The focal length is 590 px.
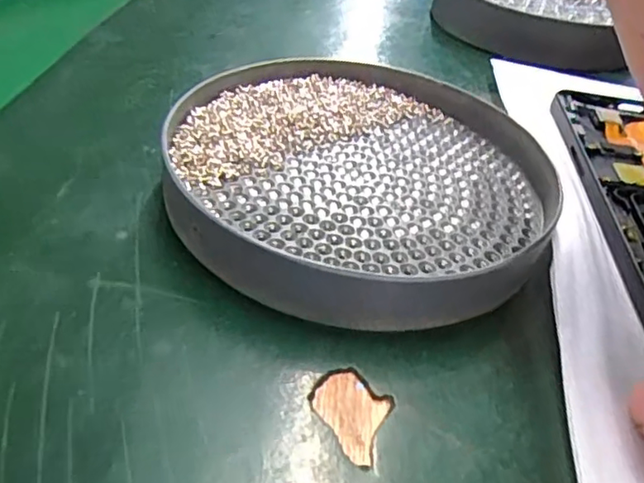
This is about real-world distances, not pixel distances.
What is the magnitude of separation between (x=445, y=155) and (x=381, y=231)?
0.167 feet

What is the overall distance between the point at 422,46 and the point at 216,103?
0.14m

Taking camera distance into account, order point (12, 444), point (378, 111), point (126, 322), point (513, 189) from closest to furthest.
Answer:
point (12, 444) → point (126, 322) → point (513, 189) → point (378, 111)

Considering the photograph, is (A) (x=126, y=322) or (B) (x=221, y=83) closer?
(A) (x=126, y=322)

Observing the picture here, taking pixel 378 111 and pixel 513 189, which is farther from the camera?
pixel 378 111

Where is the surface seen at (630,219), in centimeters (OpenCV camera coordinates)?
(9.6, -0.7, 19.1)

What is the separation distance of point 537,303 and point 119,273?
10.8cm

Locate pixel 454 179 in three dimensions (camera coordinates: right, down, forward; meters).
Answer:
(0.041, -0.019, 0.187)

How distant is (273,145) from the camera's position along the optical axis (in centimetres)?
18.6

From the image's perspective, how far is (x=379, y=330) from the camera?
5.62 inches

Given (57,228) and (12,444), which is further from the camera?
(57,228)

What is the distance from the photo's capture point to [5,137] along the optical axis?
180mm

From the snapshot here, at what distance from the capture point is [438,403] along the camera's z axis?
5.19 inches

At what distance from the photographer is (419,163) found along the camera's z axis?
0.19 meters

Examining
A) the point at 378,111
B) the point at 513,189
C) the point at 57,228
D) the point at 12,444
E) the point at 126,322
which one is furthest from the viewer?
the point at 378,111

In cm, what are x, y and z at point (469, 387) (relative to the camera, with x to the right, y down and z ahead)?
(3.4, 3.3, 13.7)

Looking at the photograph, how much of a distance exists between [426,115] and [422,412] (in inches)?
4.75

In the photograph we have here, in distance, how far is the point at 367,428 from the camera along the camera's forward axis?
0.13 metres

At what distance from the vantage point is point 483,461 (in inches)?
4.82

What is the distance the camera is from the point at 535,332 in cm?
15.0

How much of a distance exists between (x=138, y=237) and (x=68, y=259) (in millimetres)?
19

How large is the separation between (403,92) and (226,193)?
0.292 ft

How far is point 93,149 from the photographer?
19.1cm
